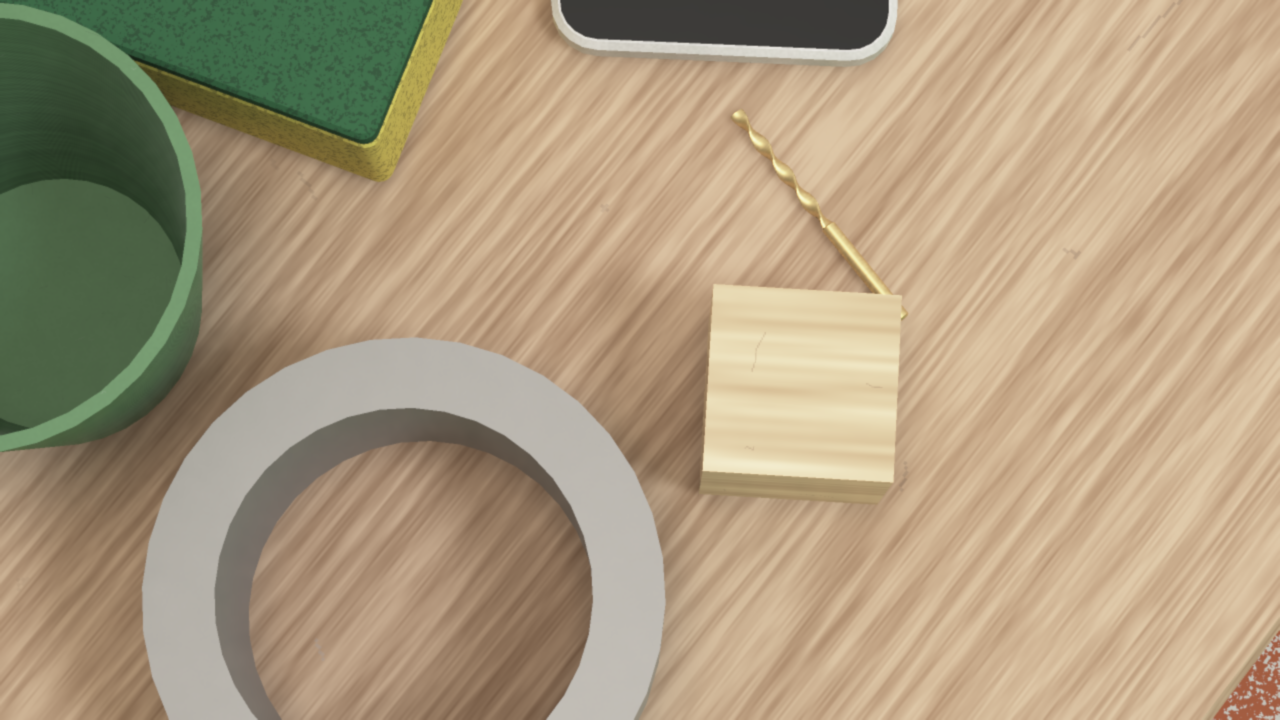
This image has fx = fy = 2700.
Question: What's the as-the-crow-flies distance from the point at 325,706 to the block near 800,394?
Answer: 13 cm.

Question: Depth reading at the point at 650,47?
Answer: 60 cm.

Question: How far from the point at 650,47 is the point at 1187,697?
Answer: 19 cm.

Question: How far apart, point to point, are the point at 233,485 and the point at 768,633?
Answer: 12 cm.

Question: Please determine how far apart the point at 1226,549 and the point at 238,634 are.
Answer: 21 cm.

